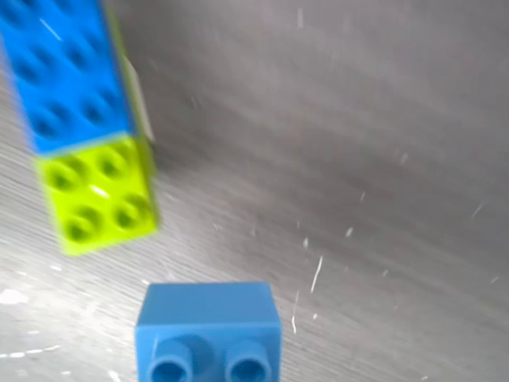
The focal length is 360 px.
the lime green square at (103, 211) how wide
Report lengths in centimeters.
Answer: Approximately 3.2 cm.
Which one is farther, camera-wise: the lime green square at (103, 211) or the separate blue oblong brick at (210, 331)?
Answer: The lime green square.
